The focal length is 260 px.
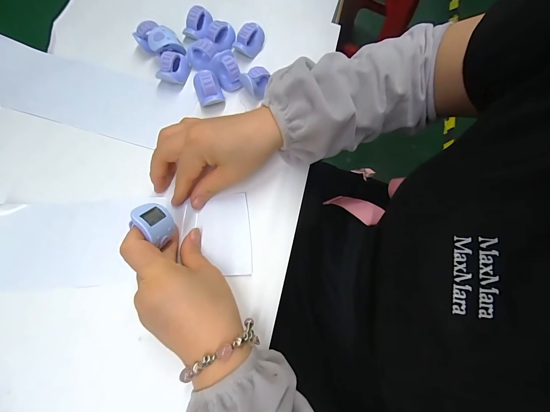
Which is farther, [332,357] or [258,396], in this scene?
[332,357]

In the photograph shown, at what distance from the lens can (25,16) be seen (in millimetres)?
1170

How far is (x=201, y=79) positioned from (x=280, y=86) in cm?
11.0

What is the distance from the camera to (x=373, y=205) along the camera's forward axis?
1.219 feet

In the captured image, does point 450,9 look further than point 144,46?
Yes

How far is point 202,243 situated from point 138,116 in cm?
18.3

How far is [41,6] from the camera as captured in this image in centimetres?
115.7

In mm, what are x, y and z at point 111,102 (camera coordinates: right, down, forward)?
(-196, -125, 315)

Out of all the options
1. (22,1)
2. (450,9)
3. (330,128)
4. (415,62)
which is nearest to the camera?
(330,128)

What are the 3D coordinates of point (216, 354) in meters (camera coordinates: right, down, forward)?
(-0.042, 0.106, 0.187)

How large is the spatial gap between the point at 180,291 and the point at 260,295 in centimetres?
8.6

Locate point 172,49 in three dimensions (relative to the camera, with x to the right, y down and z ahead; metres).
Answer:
(-0.126, -0.192, 0.324)

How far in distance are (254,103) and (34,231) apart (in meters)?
0.27

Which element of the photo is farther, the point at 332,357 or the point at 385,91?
the point at 332,357

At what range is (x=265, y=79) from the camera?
0.32 m

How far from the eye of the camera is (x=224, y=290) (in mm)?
217

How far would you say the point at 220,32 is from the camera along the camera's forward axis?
0.33 metres

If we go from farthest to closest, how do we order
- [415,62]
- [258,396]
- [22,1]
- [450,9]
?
[450,9] → [22,1] → [415,62] → [258,396]

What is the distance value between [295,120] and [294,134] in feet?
0.04

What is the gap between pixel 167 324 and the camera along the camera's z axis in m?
0.20

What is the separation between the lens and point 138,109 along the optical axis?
0.32m

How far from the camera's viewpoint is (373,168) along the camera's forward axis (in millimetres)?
521

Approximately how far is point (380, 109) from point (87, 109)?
0.33m
